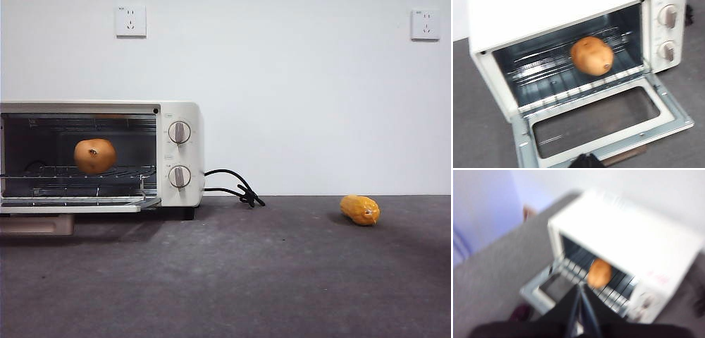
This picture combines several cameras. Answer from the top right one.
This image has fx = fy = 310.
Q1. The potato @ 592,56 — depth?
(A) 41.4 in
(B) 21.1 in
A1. B

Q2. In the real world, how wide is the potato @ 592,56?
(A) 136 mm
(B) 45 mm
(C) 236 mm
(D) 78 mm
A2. D

